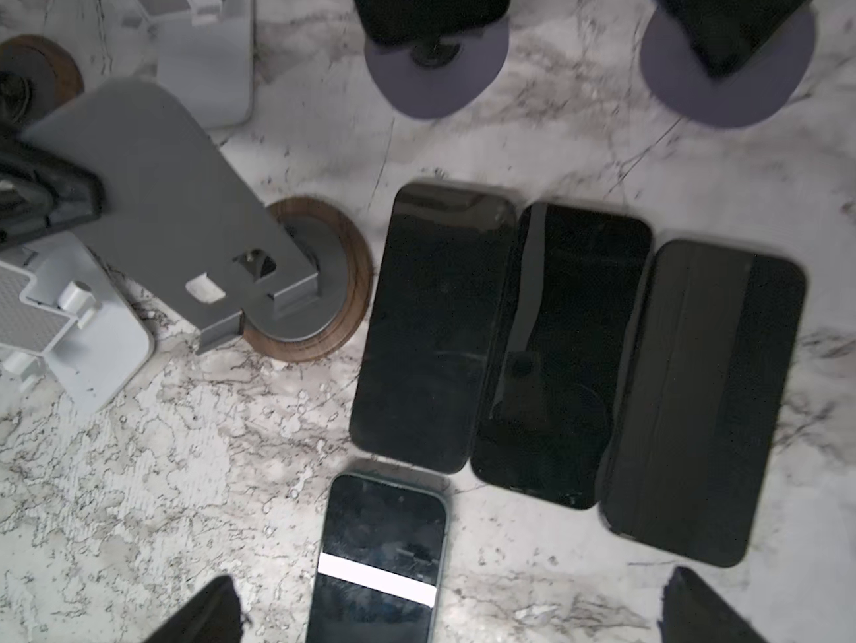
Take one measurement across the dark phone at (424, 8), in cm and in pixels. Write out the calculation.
True size ~ 7.0 cm
Edge pixels: (357, 8), (507, 8)
Apparent size = 507 - 357 = 150 px
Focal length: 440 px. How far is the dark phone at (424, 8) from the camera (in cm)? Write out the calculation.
Distance = focal length * true size / apparent size = 440 * 7.0 / 150 = 20.5 cm
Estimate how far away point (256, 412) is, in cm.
27.3
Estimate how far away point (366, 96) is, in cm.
27.0
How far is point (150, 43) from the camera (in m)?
0.299
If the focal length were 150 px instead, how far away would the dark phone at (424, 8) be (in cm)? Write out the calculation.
Distance = focal length * true size / apparent size = 150 * 7.0 / 150 = 7.0 cm
